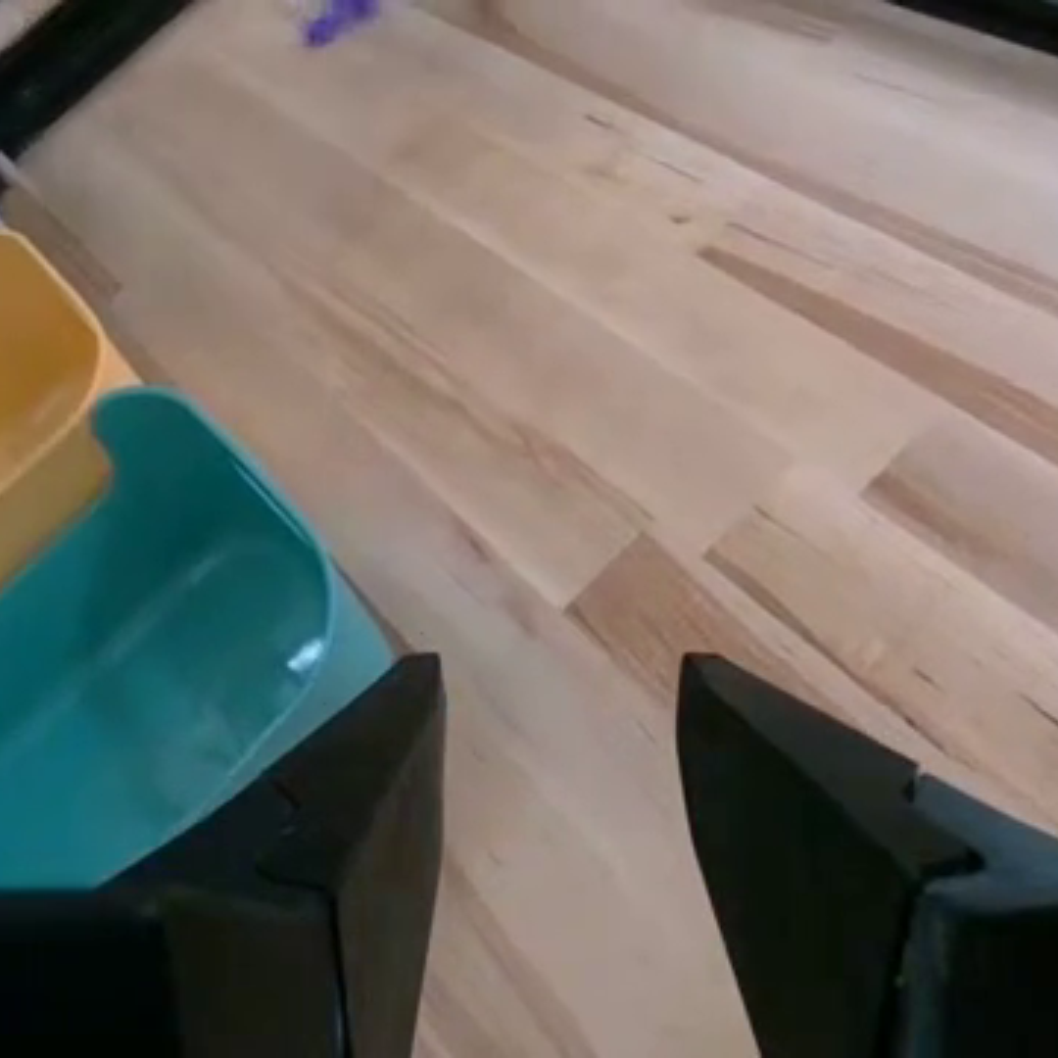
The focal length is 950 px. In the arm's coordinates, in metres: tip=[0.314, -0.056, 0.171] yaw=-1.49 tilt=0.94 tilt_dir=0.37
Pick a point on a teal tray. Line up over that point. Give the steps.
Teal tray: at (168, 648)
Where the gripper would land: (773, 913)
Error right in the picture: about -0.206 m
Error up in the picture: about 0.103 m
Picture right, in the arm's axes = (cos(yaw), sin(yaw)) = (cos(-1.49), sin(-1.49)) = (0.081, -0.997)
Picture up, in the arm's axes = (-sin(yaw), cos(yaw)) = (0.997, 0.081)
Move = error right * picture right + error up * picture up = -0.206 * (0.081, -0.997) + 0.103 * (0.997, 0.081) = (0.086, 0.214) m
Target = tip + move = (0.314, -0.056) + (0.086, 0.214) = (0.400, 0.158) m
Distance to move = sqrt(0.086^2 + 0.214^2) = 0.231 m
Lined up before the move (within 0.02 m)? 0.231 >= 0.02, so no
